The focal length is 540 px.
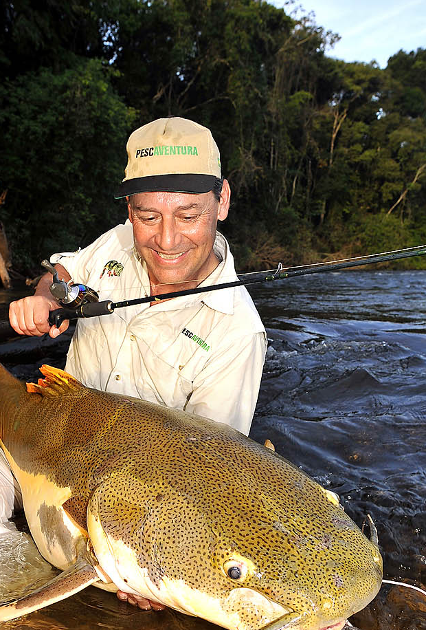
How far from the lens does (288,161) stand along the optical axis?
33313 mm

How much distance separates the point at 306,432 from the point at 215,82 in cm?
2419

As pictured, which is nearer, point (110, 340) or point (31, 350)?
point (110, 340)

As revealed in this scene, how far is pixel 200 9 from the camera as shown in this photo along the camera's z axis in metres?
24.0

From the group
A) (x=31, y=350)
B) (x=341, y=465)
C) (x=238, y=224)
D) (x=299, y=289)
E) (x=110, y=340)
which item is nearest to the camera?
(x=110, y=340)

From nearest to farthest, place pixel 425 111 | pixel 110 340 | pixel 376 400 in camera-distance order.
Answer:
pixel 110 340
pixel 376 400
pixel 425 111

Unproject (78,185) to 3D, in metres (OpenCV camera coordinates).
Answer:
(-4.20, -4.00, 17.09)

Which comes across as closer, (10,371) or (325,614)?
(325,614)

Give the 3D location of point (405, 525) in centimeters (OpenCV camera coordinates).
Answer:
(110, 121, 308)

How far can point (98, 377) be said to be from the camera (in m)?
3.21

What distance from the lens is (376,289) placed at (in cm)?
1648

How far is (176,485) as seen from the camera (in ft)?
5.76

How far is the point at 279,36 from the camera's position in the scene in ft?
104

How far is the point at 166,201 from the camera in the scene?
2756 millimetres

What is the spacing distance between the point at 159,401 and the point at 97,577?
4.07 ft

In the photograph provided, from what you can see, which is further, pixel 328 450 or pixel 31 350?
pixel 31 350

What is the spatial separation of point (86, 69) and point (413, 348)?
44.2 ft

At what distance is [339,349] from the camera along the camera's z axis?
768cm

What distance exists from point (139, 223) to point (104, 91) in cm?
1508

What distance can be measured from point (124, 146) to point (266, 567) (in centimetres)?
1767

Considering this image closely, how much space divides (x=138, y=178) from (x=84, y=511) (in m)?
1.66

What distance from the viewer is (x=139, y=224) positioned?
2873mm

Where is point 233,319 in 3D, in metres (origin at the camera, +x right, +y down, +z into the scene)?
(0.11, 0.03, 2.88)
